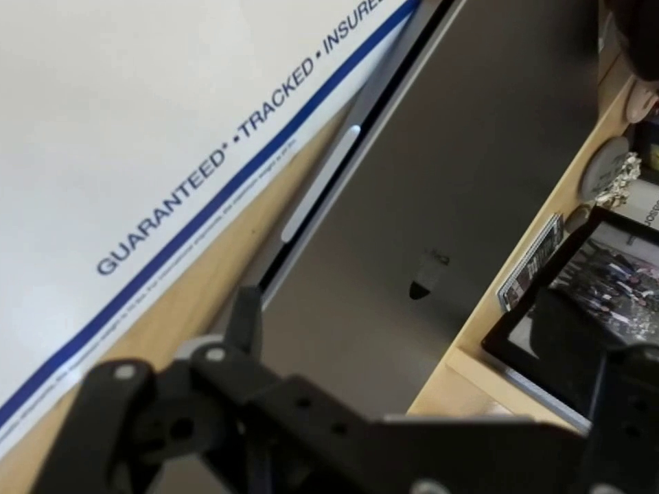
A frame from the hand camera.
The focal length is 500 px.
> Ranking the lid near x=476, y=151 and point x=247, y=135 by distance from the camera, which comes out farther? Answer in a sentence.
The lid near x=476, y=151 sits farther back.
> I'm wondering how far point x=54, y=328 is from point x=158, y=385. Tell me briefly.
Best guess: 0.066m.
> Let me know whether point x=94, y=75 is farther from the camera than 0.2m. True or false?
False
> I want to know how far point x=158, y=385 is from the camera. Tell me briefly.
Around 0.109m.
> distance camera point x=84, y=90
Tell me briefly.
Looks like 0.126m.
